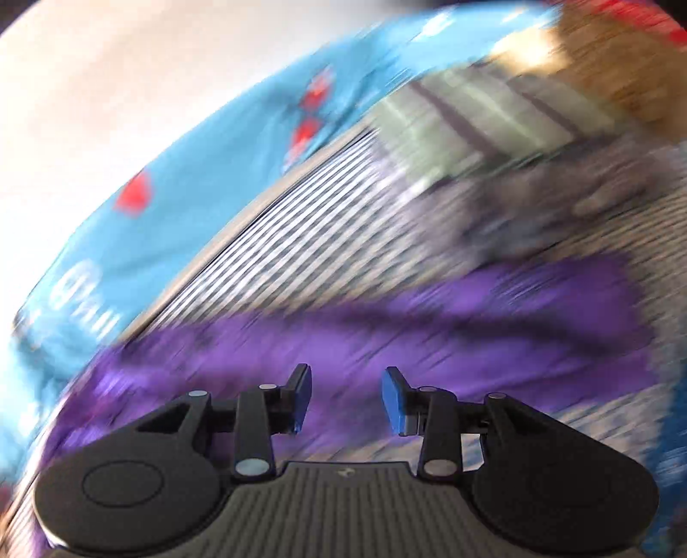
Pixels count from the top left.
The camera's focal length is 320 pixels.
Along the viewing direction, how far away is the surface at (x=540, y=318) in cm? Tell me briefly.
Answer: Maybe 18.3 centimetres.
Along the viewing direction, how far away is the surface at (x=117, y=353) in cm? Tell me briefly.
Answer: Maybe 35.2 centimetres.
Along the viewing direction, how far away is the surface at (x=409, y=173) in cm? Tell me briefly.
Answer: Maybe 21.8 centimetres.
Along the viewing direction, how far away is the surface at (x=603, y=186) in cm? Tell me briefly.
Answer: Maybe 17.2 centimetres.
Along the viewing direction, how far away is the surface at (x=512, y=357) in cm? Tell me briefly.
Answer: Maybe 18.0 centimetres.
Along the viewing direction, how far away is the surface at (x=126, y=247) in cm? Tell me briefly.
Answer: Maybe 40.5 centimetres.
Kindly provide the distance between the surface at (x=357, y=352) and the surface at (x=512, y=357). (Unit: cm) Tell me briefly.
Answer: approx 11.0 centimetres
Say the depth of the surface at (x=357, y=352). (Unit: cm) Tell me briefly.
Answer: I'd estimate 23.4 centimetres.
